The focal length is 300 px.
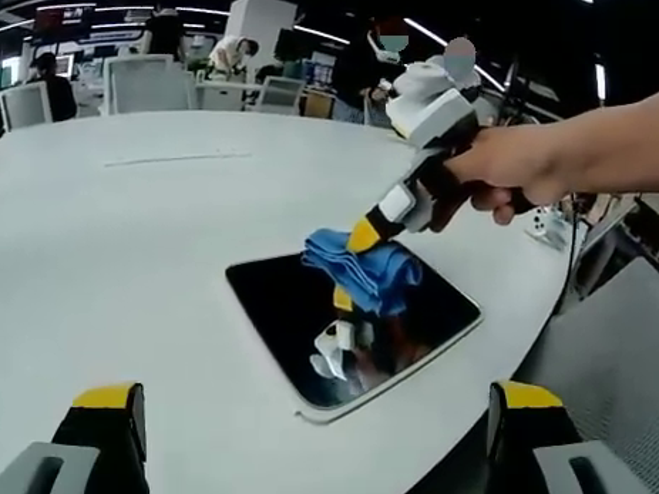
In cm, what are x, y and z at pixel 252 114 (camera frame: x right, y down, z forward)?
(-30.4, -54.4, 111.8)

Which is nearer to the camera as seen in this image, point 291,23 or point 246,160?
point 246,160

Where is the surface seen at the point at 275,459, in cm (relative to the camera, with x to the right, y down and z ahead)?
(-3.1, 12.7, 14.7)

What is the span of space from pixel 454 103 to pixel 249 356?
26.0cm

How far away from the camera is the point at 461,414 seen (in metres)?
0.200

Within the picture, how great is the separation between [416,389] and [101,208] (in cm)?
43.4

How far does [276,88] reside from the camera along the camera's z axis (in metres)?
2.832

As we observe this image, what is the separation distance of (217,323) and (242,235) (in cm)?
14.3

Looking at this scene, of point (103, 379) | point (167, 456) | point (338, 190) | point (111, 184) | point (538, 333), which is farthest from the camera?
point (338, 190)

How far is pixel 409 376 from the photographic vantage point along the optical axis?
0.226 m

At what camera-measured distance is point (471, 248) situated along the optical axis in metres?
0.483

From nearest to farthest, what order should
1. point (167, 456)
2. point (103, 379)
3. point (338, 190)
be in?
point (167, 456), point (103, 379), point (338, 190)

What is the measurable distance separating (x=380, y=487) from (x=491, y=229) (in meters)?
0.602

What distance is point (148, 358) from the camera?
180 mm

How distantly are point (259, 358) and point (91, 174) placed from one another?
484 mm

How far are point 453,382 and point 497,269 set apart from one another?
0.282 m

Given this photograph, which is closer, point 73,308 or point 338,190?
point 73,308

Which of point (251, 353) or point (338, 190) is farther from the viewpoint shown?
point (338, 190)

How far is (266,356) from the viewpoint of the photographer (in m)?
0.212

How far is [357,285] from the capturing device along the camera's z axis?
285 millimetres

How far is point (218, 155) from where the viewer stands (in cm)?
58.8

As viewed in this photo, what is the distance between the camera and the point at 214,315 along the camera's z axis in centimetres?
23.3

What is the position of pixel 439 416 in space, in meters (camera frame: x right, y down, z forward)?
(0.087, 0.129, 0.196)
